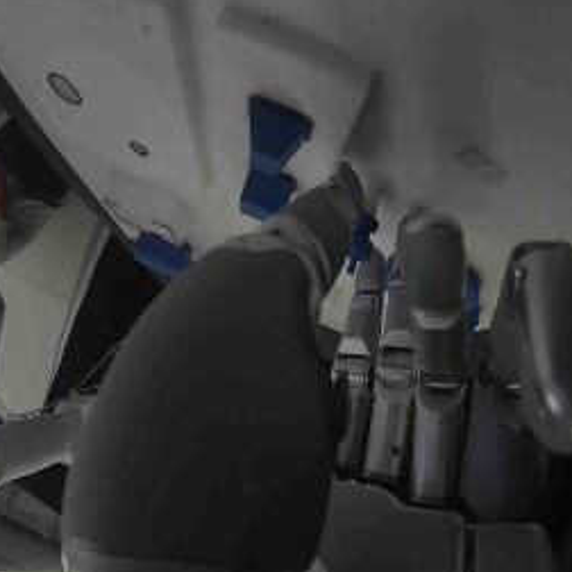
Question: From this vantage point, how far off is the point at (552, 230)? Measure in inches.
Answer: Depth: 4.1 inches.

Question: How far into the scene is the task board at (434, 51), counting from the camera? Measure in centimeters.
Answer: Approximately 7.3 centimeters.

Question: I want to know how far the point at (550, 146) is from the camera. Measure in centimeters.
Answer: Roughly 7.6 centimeters from the viewpoint.

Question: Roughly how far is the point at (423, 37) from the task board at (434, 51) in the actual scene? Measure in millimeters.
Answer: I get 5 millimeters.

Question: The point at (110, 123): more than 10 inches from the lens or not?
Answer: no

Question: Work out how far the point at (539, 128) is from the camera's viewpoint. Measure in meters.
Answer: It's 0.073 meters away.

